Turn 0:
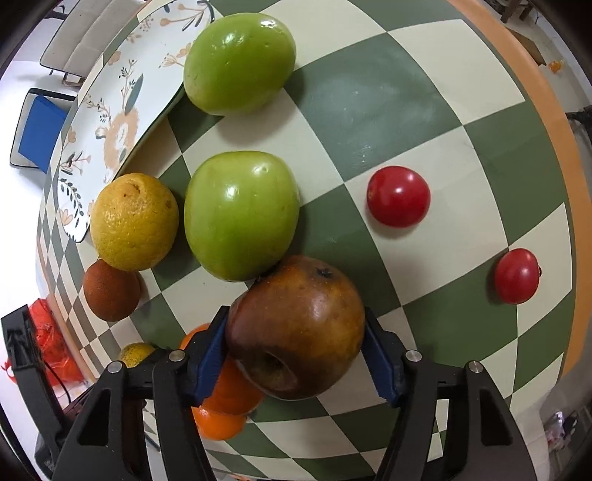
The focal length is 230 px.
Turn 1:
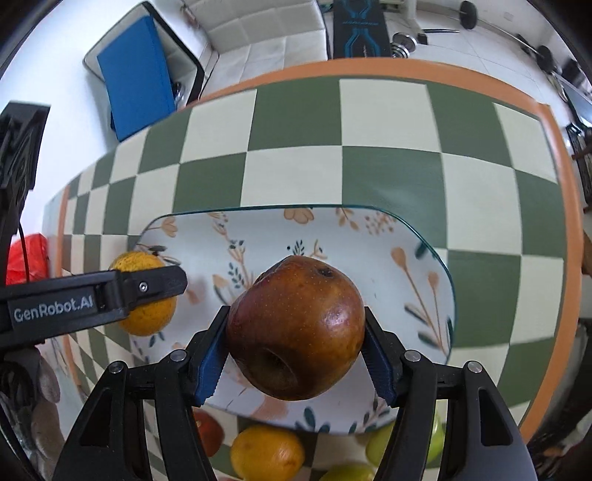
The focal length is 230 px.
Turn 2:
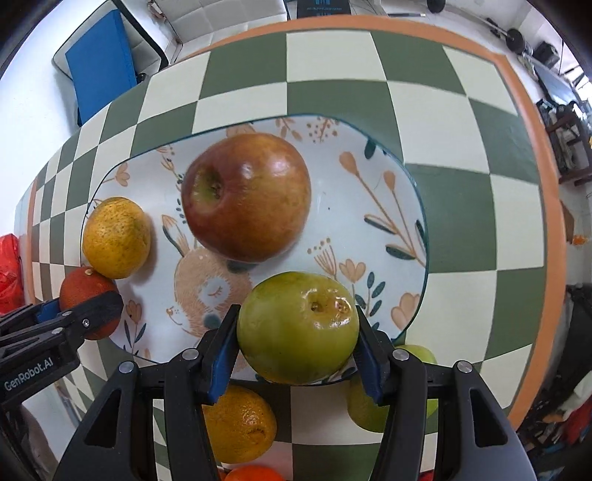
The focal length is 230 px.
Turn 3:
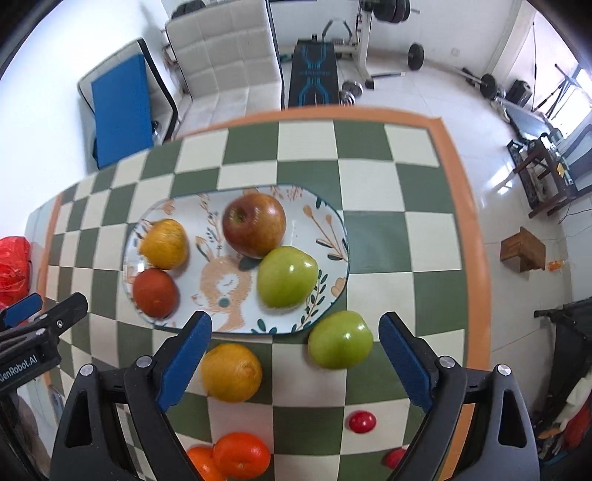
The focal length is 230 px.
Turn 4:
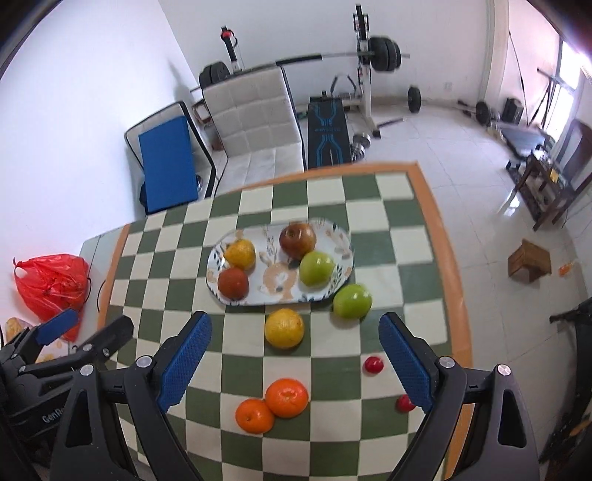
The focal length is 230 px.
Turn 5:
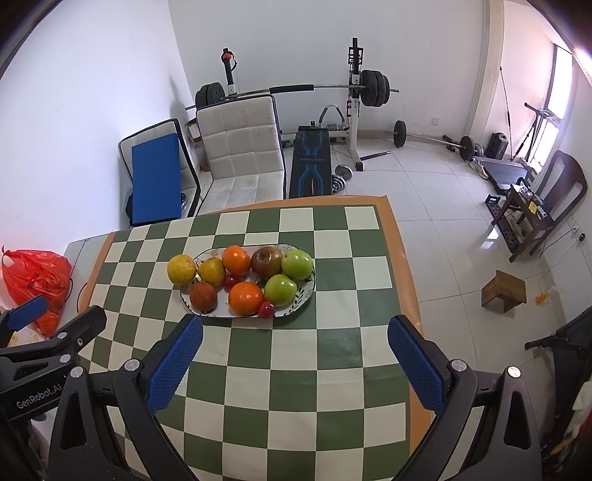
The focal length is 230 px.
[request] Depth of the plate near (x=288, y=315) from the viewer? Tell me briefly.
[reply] About 0.411 metres.
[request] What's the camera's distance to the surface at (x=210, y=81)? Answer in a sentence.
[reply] I'd estimate 1.574 metres.
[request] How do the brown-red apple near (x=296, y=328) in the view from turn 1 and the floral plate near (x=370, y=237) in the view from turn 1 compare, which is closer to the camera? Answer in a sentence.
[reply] The brown-red apple is closer.
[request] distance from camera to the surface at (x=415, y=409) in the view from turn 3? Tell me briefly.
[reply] Depth: 0.193 metres.
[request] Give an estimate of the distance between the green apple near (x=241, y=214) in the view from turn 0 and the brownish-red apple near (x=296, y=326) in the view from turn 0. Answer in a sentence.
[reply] I get 0.042 metres.
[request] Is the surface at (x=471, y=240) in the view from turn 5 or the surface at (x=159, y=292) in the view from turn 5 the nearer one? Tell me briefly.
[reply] Closer: the surface at (x=159, y=292) in the view from turn 5
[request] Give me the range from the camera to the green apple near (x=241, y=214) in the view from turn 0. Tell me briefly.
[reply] 0.073 metres.
